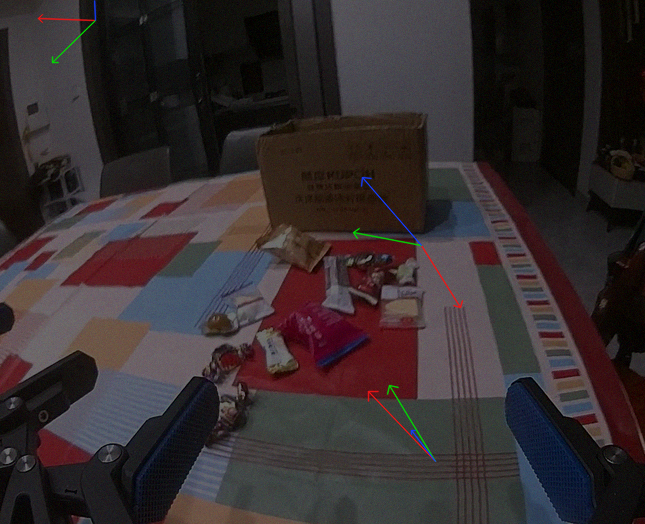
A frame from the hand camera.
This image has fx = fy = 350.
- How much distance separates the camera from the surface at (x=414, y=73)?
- 133.9 cm
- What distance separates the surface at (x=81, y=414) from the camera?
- 26.6 cm
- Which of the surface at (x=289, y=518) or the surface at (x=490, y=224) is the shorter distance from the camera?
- The surface at (x=289, y=518)
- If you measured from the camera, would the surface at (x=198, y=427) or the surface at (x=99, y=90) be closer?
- The surface at (x=198, y=427)
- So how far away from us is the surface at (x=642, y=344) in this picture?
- 41.8 cm
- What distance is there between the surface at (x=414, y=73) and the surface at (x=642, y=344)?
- 135.8 cm
